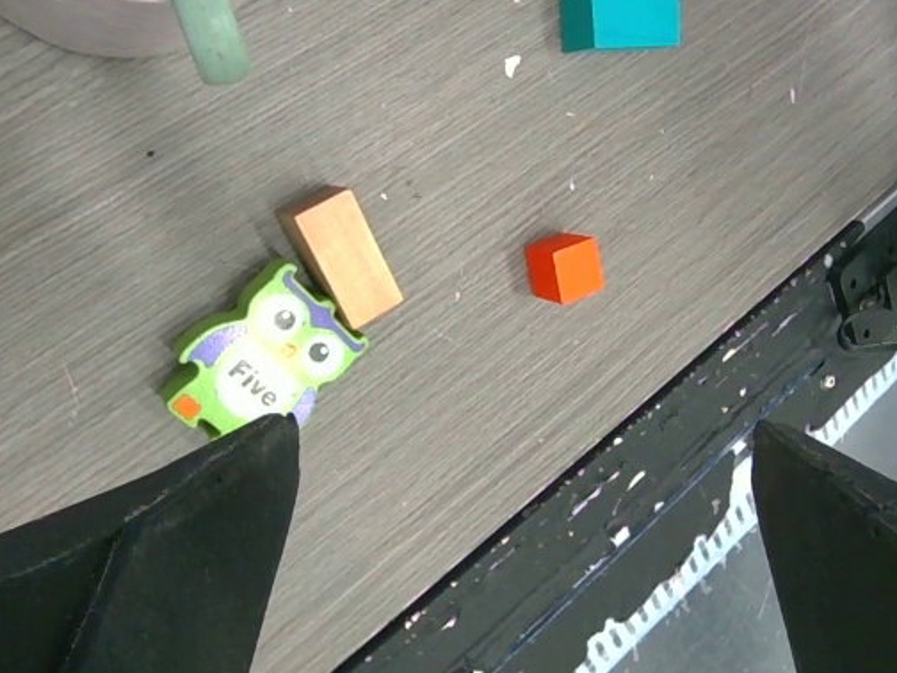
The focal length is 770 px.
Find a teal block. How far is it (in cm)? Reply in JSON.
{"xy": [616, 18], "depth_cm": 33.4}
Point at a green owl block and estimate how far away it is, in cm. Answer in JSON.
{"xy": [260, 356], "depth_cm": 29.1}
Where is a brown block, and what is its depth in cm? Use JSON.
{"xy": [323, 223], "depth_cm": 28.7}
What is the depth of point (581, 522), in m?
0.419
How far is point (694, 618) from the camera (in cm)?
48.6
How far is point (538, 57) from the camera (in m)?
0.347
